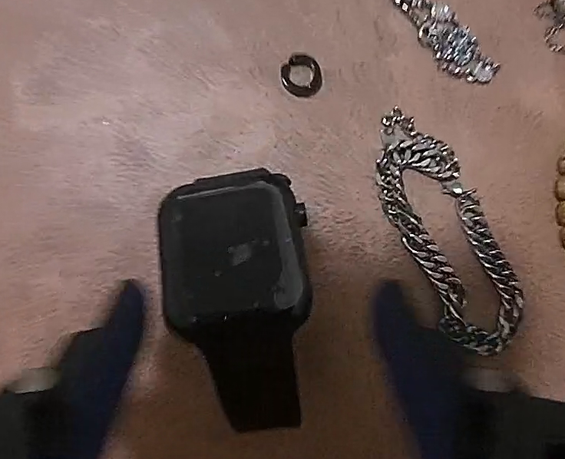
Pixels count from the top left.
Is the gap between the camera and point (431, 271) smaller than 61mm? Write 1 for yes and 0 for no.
0
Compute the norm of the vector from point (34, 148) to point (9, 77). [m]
Around 0.031m, point to point.
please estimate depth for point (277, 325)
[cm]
Roughly 10.3cm from the viewpoint.
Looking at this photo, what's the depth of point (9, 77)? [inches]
The depth is 5.8in.
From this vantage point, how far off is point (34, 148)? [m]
Around 0.147m.
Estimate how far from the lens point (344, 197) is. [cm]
The depth is 15.1cm.
